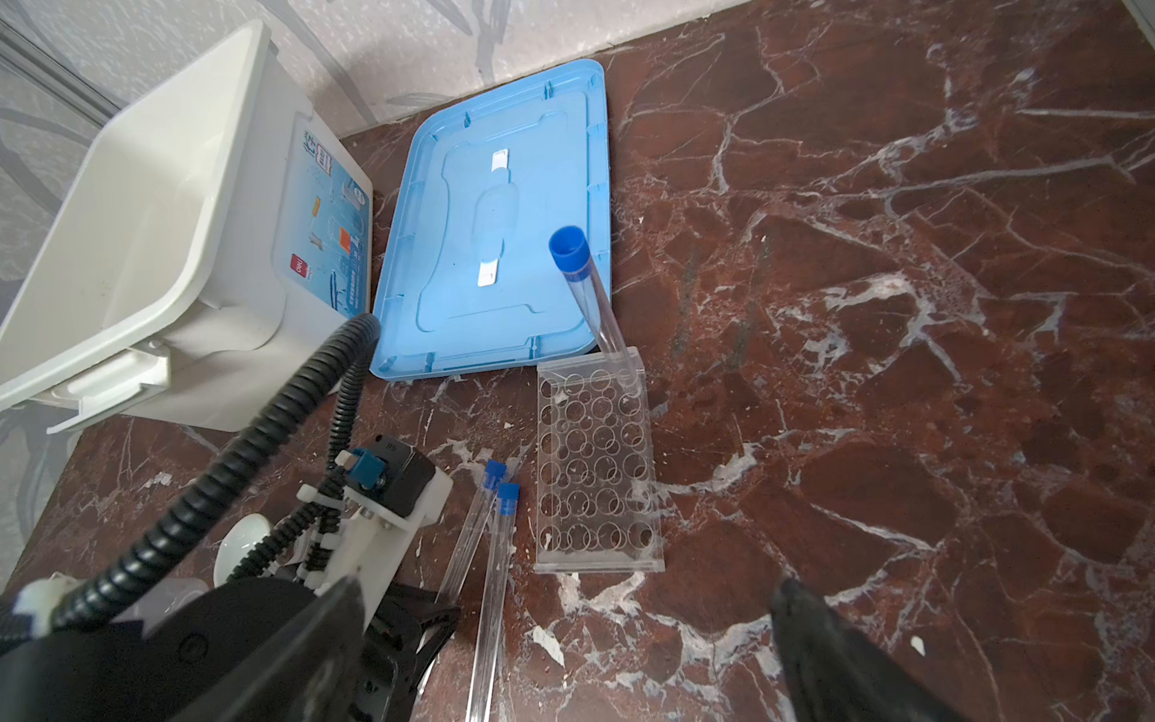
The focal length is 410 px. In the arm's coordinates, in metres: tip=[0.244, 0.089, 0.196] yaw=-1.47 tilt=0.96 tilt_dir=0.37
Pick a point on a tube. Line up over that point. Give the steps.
Tube: pixel (507, 490)
Going straight down, the gripper lands at: (666, 578)
Error right in the picture: about -0.107 m
Error up in the picture: about 0.056 m
Picture right, in the arm's axes = (cos(yaw), sin(yaw)) = (cos(-1.47), sin(-1.47)) = (0.101, -0.995)
Picture up, in the arm's axes = (-sin(yaw), cos(yaw)) = (0.995, 0.101)
Move = error right * picture right + error up * picture up = -0.107 * (0.101, -0.995) + 0.056 * (0.995, 0.101) = (0.045, 0.112) m
Goal = tip + move = (0.244, 0.089) + (0.045, 0.112) = (0.289, 0.201) m
Length of the move = sqrt(0.045^2 + 0.112^2) = 0.121 m
Lined up already (within 0.02 m)? 0.121 >= 0.02, so no
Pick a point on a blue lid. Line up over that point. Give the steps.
Blue lid: pixel (507, 169)
Going straight down, the gripper lands at: (666, 578)
Error right in the picture: about -0.124 m
Error up in the picture: about 0.372 m
Picture right, in the arm's axes = (cos(yaw), sin(yaw)) = (cos(-1.47), sin(-1.47)) = (0.101, -0.995)
Picture up, in the arm's axes = (-sin(yaw), cos(yaw)) = (0.995, 0.101)
Move = error right * picture right + error up * picture up = -0.124 * (0.101, -0.995) + 0.372 * (0.995, 0.101) = (0.358, 0.161) m
Goal = tip + move = (0.244, 0.089) + (0.358, 0.161) = (0.602, 0.250) m
Length of the move = sqrt(0.358^2 + 0.161^2) = 0.393 m
Lined up already (within 0.02 m)? 0.393 >= 0.02, so no
